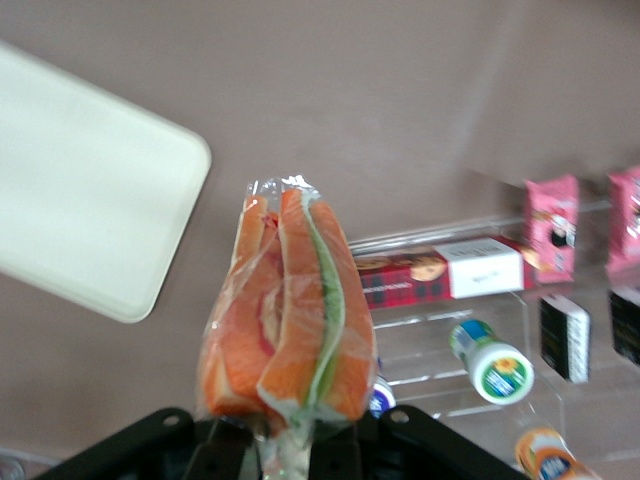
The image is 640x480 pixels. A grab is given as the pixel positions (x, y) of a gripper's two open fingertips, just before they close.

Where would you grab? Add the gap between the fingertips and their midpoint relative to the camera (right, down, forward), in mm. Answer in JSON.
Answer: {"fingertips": [[461, 386], [519, 338]], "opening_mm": 76, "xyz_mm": [166, 123, 385]}

